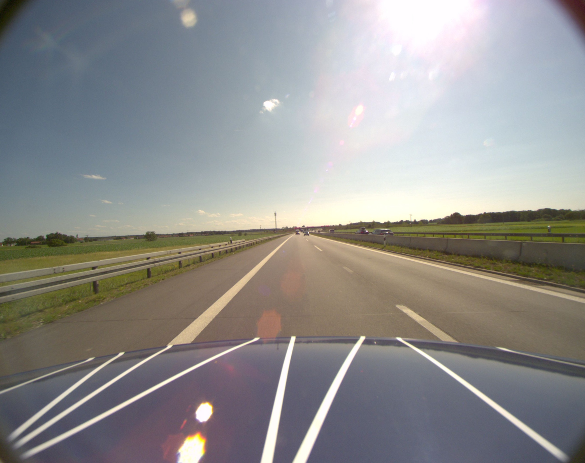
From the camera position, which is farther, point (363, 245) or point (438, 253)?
point (363, 245)

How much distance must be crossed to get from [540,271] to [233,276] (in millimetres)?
10165

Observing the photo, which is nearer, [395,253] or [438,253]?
[438,253]

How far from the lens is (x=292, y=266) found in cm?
979

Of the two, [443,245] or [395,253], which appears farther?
[395,253]

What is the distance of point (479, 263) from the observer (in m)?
8.24

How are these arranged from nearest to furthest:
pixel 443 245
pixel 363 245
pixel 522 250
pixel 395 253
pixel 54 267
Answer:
pixel 522 250 → pixel 443 245 → pixel 395 253 → pixel 363 245 → pixel 54 267

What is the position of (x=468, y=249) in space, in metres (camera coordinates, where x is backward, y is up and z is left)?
(-9.50, -0.74, -8.10)

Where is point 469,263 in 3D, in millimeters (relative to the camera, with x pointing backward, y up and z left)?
(-8496, -1230, -7285)

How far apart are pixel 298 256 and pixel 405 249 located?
25.0 ft

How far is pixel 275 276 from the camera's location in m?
7.74

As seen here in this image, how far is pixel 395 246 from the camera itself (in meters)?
16.0

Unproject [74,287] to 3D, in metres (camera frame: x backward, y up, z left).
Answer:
(-5.07, -1.32, 5.40)

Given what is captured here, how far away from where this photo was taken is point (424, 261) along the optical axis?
10.4m

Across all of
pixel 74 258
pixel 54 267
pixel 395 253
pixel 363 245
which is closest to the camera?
pixel 395 253

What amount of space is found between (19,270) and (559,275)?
60111 mm

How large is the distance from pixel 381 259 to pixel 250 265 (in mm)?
7066

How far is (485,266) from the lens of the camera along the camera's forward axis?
7.86 metres

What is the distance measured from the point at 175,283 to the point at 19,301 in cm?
330

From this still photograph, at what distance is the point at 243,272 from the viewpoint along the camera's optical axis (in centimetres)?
851

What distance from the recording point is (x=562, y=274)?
6.01 meters

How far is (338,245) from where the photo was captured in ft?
70.9

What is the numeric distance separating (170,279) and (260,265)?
3.88 meters
